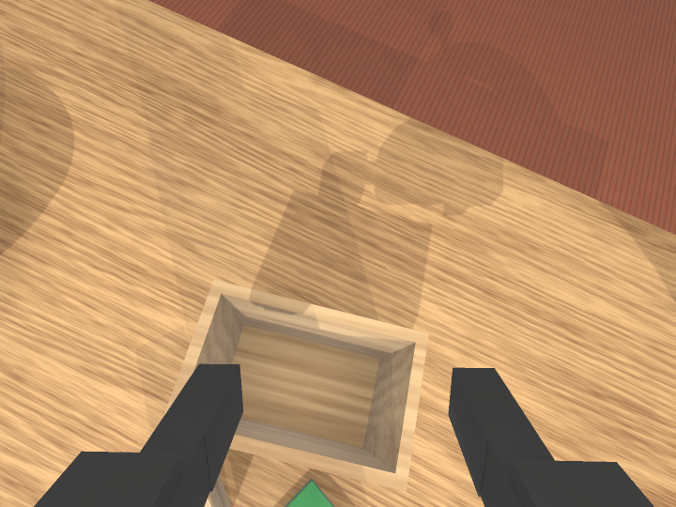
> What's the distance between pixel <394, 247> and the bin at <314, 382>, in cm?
About 11.5 cm
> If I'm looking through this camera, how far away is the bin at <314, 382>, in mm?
About 254 mm
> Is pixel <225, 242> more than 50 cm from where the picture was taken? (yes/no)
No
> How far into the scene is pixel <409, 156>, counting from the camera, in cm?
About 32.7 cm
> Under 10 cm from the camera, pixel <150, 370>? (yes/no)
No
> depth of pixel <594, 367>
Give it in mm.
About 280 mm
